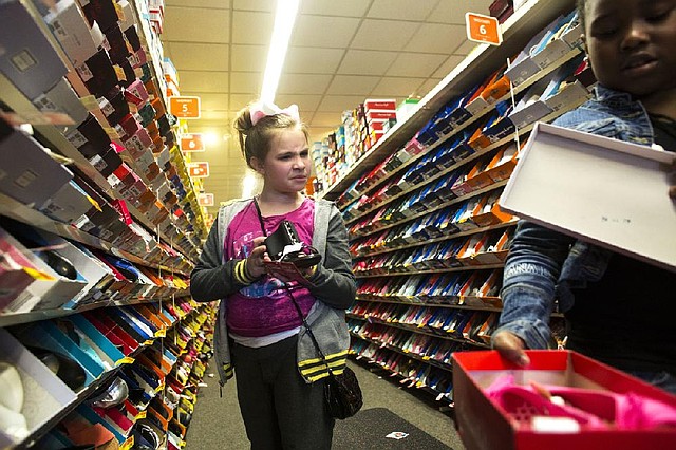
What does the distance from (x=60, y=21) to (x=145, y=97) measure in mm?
918

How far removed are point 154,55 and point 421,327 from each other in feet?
8.76

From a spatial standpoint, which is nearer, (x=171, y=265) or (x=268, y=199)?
(x=268, y=199)

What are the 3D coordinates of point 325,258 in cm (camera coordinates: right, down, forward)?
(-4, 12, 164)

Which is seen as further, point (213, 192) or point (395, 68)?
point (213, 192)

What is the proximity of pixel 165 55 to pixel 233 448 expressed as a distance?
471 centimetres

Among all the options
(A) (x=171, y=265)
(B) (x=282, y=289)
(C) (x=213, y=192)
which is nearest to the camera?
(B) (x=282, y=289)

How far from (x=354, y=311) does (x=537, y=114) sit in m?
4.25

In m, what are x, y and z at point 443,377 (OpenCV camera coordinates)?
(0.79, 1.15, 3.51)

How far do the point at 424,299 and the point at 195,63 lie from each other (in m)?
4.44

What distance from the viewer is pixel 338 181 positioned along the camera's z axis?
5.89 m

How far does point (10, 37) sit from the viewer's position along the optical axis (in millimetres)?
690

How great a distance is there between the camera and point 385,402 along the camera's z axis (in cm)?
377

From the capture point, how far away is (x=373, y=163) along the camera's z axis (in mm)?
4992

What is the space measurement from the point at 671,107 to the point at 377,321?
4321 mm

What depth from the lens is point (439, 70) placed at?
6.86m

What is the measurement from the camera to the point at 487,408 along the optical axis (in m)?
0.49

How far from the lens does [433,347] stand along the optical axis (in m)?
3.66

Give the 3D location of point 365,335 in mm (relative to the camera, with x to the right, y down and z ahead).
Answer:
(326, 1285, 5426)

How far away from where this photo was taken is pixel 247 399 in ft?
4.92

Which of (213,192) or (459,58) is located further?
(213,192)

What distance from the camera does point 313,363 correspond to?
1.44 m

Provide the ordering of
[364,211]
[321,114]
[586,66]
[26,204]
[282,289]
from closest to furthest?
1. [26,204]
2. [282,289]
3. [586,66]
4. [364,211]
5. [321,114]
